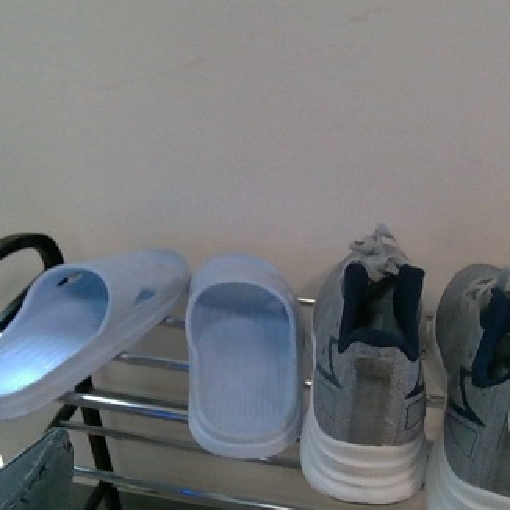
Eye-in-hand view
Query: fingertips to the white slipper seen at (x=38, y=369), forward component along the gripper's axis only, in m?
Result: 0.287m
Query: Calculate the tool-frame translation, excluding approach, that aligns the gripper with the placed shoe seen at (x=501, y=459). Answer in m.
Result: right: 0.113m and down: 0.172m
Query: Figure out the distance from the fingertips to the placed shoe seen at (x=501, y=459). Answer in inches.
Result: 10.8in
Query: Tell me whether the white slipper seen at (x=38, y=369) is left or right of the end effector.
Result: left
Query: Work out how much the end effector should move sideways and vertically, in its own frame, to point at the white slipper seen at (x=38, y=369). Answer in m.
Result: left: 0.182m and down: 0.190m
